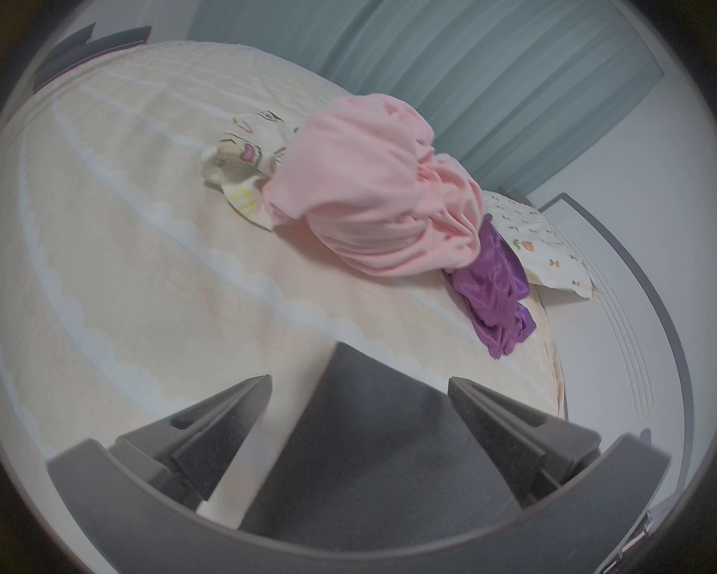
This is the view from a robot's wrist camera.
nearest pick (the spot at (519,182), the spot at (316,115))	the spot at (316,115)
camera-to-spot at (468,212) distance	137 mm
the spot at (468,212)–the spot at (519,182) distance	1573 mm
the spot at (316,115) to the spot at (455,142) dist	1394 mm
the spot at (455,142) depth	995 mm
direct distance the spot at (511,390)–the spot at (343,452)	281 mm
